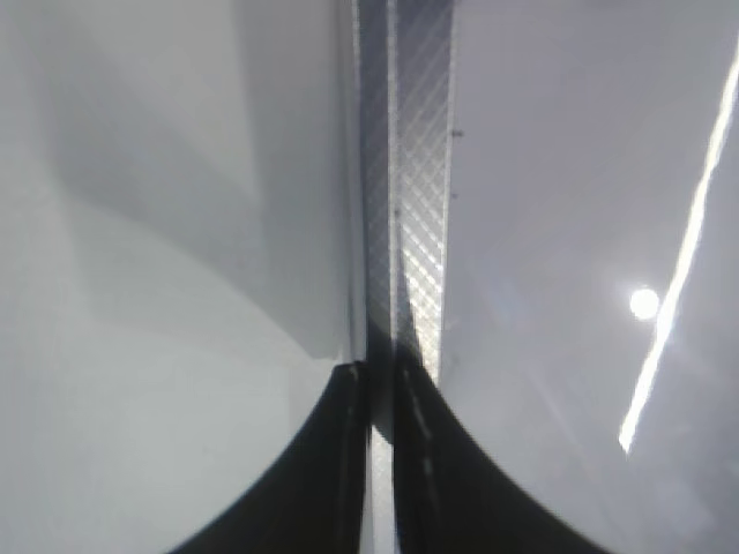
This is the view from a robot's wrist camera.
What is the depth value of pixel (107, 187)?
Approximately 12.7 cm

I want to know how far pixel (178, 263) is from the camera.
Approximately 14.0 cm

How far is pixel (288, 142) from me, looking through this camera?
Approximately 12.9 cm

Camera distance of pixel (54, 424)?
Approximately 15.7 cm

Camera-to-pixel (199, 362) range?
Approximately 15.7 cm

Need depth of pixel (6, 478) from the camera.
Approximately 16.3 cm

Tell me how far into the scene pixel (348, 443) sits, measured from the camera.
Approximately 8.8 cm

